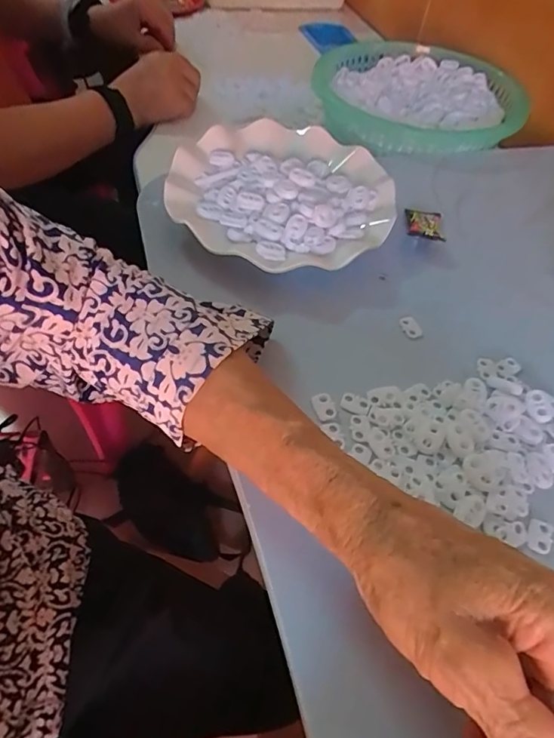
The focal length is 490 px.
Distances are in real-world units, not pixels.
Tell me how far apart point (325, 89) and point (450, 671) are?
23.04 inches

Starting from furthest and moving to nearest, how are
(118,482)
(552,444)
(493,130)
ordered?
(118,482), (493,130), (552,444)

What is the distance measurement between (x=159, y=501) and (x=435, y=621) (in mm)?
909

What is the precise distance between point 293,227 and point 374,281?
76mm

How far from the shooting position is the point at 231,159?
429mm

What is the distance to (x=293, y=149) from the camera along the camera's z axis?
0.443 m

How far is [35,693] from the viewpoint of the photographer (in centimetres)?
32.3

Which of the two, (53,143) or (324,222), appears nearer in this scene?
(324,222)

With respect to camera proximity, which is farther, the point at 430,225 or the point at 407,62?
the point at 407,62

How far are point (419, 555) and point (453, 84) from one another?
0.637 metres

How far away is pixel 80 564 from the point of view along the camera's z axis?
39.4 centimetres

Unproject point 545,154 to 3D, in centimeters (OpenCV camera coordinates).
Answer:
(29.0, -23.2, 52.4)

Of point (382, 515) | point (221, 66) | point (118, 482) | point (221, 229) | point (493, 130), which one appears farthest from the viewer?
point (118, 482)

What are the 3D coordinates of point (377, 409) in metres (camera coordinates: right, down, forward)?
(0.064, 0.026, 0.310)

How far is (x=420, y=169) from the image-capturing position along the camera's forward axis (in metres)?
0.514

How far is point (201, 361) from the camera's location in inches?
10.02

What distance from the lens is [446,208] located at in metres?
0.511

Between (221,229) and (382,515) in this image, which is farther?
(221,229)

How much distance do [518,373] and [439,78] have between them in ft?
1.563

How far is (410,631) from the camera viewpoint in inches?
6.60

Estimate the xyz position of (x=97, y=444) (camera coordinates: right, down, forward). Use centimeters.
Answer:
(-35.7, 15.1, 96.7)

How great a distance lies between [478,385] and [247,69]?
795 millimetres

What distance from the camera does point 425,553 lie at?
17.6 cm
